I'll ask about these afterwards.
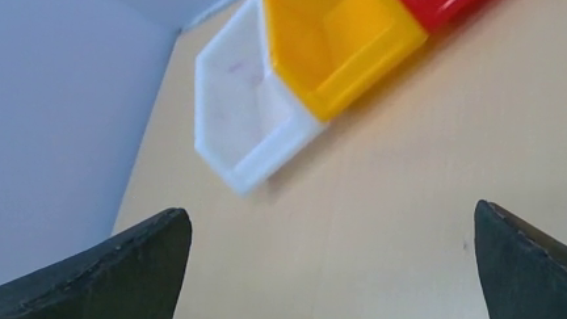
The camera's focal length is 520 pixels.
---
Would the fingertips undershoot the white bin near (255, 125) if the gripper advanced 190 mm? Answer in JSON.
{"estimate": true}

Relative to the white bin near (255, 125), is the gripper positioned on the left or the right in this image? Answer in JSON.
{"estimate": "right"}

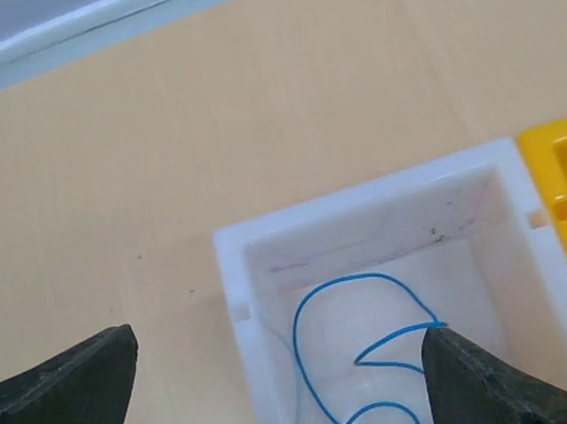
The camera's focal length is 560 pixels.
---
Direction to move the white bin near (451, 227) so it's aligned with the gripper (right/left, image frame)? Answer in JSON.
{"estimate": "left"}

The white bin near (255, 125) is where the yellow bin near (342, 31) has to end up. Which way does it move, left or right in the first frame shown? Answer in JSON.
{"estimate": "left"}

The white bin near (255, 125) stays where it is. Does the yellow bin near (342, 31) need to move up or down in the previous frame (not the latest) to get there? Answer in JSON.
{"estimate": "down"}

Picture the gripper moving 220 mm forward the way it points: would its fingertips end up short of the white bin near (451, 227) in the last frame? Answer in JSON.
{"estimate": false}

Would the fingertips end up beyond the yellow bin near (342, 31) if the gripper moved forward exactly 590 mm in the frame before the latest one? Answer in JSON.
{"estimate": true}

